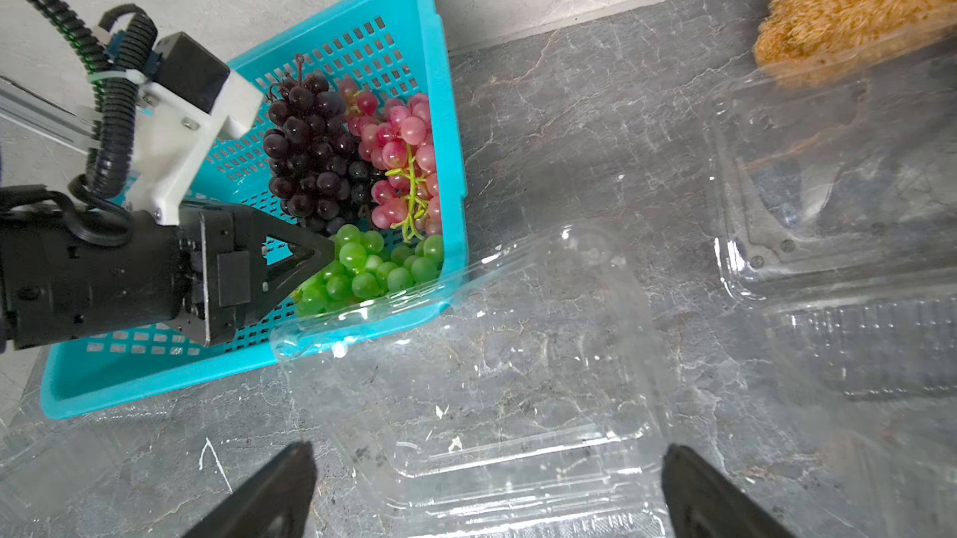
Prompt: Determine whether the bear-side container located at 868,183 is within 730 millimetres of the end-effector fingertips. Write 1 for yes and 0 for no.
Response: 1

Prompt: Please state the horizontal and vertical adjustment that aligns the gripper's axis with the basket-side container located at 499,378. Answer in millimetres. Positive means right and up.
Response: 3, -111

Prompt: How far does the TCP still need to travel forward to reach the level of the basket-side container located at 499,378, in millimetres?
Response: 142

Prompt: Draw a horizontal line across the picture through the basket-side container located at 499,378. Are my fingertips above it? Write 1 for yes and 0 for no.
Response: 0

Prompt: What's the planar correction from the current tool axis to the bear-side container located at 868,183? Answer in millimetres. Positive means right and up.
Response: 243, 22

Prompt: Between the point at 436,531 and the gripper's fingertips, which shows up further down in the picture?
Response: the point at 436,531

